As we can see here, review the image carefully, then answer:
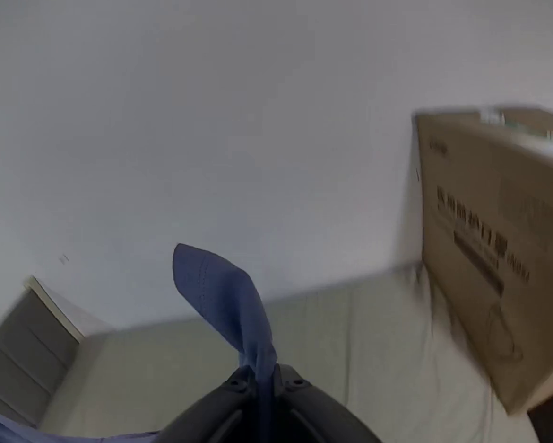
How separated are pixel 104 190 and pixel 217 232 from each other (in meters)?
0.380

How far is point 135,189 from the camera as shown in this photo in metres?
0.711

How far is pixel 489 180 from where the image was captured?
415 mm

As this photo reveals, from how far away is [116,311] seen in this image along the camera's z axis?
91.3 centimetres

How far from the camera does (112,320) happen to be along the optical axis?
3.072ft

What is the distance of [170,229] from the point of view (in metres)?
0.773

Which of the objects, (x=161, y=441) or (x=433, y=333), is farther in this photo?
(x=433, y=333)

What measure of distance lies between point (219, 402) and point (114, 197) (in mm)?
810

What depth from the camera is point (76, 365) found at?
80.0 cm

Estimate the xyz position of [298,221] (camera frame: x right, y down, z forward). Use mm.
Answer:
(62, 0, 776)

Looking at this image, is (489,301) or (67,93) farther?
(67,93)

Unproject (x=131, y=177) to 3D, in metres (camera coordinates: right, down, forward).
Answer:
(-0.413, -0.136, 0.695)

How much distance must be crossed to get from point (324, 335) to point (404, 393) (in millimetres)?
272

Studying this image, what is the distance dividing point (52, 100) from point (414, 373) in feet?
4.015

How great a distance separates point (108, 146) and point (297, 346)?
0.773 meters

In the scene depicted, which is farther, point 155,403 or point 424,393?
point 155,403

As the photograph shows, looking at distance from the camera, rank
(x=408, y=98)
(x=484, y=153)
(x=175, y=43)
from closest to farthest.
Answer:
(x=484, y=153) < (x=175, y=43) < (x=408, y=98)

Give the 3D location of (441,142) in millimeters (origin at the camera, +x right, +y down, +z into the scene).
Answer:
(401, -203, 568)

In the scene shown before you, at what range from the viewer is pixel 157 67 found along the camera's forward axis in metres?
0.573

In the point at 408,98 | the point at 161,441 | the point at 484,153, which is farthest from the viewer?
the point at 408,98

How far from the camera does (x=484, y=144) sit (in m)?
0.403

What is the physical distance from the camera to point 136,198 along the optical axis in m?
0.722

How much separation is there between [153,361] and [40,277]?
2.163 ft
